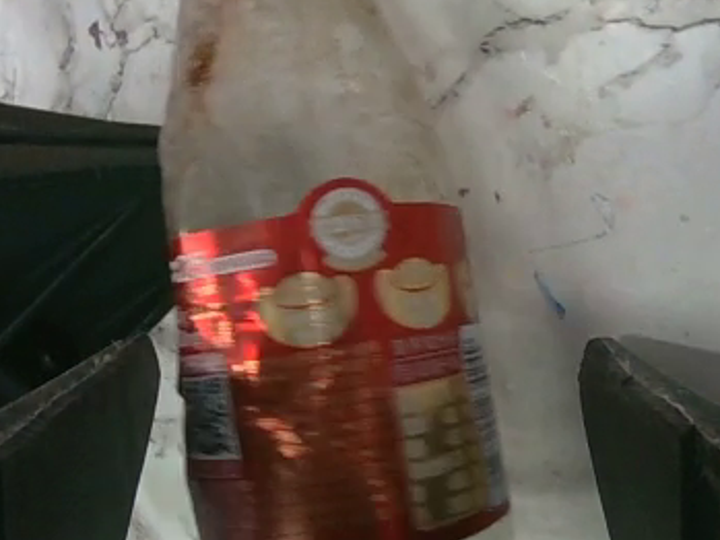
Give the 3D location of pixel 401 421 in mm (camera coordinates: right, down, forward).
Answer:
(6, 23, 124)

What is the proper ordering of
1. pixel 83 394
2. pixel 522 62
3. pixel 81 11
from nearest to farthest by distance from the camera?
pixel 83 394 → pixel 522 62 → pixel 81 11

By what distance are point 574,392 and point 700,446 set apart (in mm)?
65

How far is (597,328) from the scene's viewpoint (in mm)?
149

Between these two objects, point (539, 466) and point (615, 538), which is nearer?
point (615, 538)

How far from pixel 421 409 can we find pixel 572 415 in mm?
45

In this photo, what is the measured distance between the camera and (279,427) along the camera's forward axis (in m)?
0.124

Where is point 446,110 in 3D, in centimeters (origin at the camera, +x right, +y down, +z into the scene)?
(1.8, -3.3, 16.4)

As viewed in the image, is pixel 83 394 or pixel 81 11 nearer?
pixel 83 394

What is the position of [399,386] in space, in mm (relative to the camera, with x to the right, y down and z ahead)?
(6, 18, 125)

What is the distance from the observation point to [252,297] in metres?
0.127

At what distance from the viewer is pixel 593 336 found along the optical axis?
15.0cm

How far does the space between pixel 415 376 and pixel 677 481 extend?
43 mm

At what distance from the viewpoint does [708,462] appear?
0.285 ft

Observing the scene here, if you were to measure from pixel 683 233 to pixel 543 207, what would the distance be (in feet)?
0.091

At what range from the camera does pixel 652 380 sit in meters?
0.115

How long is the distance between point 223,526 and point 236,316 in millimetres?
33

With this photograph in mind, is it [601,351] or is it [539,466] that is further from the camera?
[539,466]

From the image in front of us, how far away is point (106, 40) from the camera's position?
0.258m

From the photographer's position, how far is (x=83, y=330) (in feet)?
0.653

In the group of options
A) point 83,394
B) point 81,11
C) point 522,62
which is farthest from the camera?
point 81,11

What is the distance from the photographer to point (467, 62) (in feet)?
0.517
